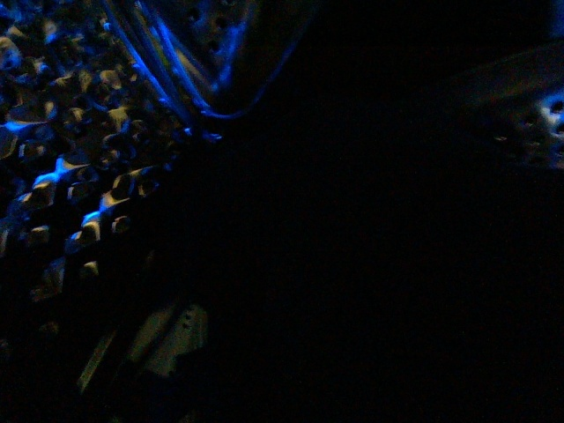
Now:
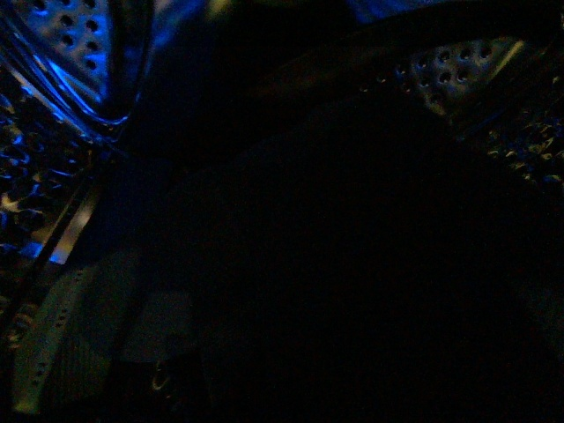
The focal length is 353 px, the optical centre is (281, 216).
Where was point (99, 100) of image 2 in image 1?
[214, 87]
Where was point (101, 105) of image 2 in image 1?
[216, 96]
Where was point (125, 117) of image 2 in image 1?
[240, 113]
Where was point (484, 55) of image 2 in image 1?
out of view
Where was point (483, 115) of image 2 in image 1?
out of view
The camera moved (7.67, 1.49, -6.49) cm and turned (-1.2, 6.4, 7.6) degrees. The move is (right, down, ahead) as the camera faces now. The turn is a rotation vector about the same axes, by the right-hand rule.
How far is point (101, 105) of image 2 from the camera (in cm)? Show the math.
In image 1: (216, 96)
Lens distortion: small
Without the rotation = (216, 96) rotated by (1.2, -6.4, -7.6) degrees = (157, 97)
Shift in x = 157 - 101 = 56 px
Pixels from centre = 157 - 281 = -124 px
Depth = (focal length × move right - pixels from centre × move ahead) / shift = (353 × 7.67 - (-124) × (-6.49)) / 56 = (2707.51 - 804.76) / 56 = 1902.75 / 56 = 34.0 cm
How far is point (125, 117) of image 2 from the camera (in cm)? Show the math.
In image 1: (240, 113)
Lens distortion: small
Without the rotation = (240, 113) rotated by (1.2, -6.4, -7.6) degrees = (185, 112)
Shift in x = 185 - 125 = 60 px
Pixels from centre = 185 - 281 = -96 px
Depth = (focal length × move right - pixels from centre × move ahead) / shift = (353 × 7.67 - (-96) × (-6.49)) / 60 = (2707.51 - 623.04) / 60 = 2084.47 / 60 = 34.7 cm
